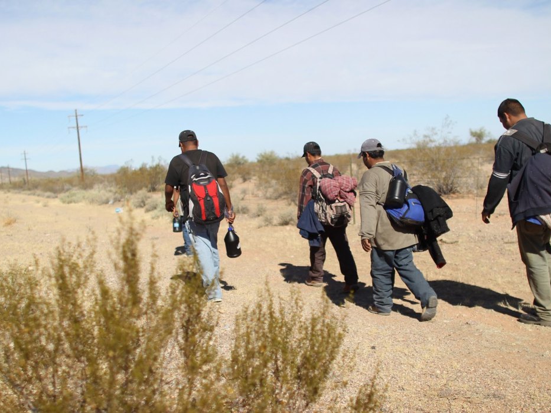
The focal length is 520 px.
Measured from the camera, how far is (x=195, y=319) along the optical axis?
290 centimetres

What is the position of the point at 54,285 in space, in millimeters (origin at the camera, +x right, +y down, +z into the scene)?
(-1252, 450, 2942)

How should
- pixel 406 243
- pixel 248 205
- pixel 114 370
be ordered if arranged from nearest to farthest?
pixel 114 370 < pixel 406 243 < pixel 248 205

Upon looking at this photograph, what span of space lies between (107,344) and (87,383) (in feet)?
0.64

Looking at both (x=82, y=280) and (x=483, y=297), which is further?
(x=483, y=297)

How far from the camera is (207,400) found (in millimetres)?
2268

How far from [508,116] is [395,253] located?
68.9 inches

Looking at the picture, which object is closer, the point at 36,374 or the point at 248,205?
the point at 36,374

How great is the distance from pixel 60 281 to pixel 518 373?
327 cm

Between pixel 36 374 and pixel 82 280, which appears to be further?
pixel 82 280

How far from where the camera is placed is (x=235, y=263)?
27.9 ft

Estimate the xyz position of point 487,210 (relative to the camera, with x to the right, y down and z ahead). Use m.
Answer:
(2.08, 0.04, 5.07)

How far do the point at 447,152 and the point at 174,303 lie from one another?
16470mm

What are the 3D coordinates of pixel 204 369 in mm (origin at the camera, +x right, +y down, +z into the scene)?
(-467, 1077, 3421)

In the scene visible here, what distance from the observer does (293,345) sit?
3.32 meters

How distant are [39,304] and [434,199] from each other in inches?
143

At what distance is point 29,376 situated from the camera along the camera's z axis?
2719mm

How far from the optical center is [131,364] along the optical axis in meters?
2.61

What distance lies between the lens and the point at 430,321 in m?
5.27

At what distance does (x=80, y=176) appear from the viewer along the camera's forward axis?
4375cm

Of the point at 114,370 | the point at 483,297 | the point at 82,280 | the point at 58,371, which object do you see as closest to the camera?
the point at 114,370

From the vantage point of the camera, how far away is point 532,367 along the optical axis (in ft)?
13.1

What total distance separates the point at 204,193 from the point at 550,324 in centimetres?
360
